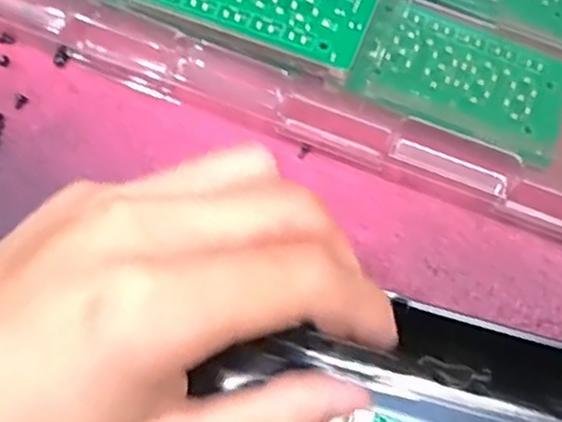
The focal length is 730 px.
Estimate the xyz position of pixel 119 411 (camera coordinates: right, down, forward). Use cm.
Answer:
(-3.6, 4.5, 16.8)

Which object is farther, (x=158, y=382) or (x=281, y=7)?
(x=281, y=7)

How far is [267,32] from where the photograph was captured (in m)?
0.313

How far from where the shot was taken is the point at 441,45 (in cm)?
33.2

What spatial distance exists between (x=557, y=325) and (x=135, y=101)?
0.203 metres

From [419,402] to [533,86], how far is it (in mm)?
153

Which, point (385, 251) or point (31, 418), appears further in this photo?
point (385, 251)

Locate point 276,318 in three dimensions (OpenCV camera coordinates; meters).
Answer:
(-0.001, 0.026, 0.175)

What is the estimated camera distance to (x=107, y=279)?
0.162m

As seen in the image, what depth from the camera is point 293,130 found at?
12.60 inches

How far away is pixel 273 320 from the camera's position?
6.91 inches

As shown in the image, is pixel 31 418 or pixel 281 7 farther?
pixel 281 7

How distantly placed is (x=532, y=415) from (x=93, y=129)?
0.214 m

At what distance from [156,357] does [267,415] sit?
0.042 m

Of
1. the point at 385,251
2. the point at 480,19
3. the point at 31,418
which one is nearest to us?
the point at 31,418

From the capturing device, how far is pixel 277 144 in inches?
12.64

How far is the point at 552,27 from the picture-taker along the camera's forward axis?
1.122ft

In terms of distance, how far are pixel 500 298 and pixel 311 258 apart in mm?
150

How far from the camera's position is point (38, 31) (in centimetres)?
32.9

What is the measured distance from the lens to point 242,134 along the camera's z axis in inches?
12.65

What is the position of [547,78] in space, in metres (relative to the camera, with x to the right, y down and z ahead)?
(0.124, -0.062, 0.331)

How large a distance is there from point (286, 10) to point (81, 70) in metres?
0.096

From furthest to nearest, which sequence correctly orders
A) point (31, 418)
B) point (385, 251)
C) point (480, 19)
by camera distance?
point (480, 19)
point (385, 251)
point (31, 418)
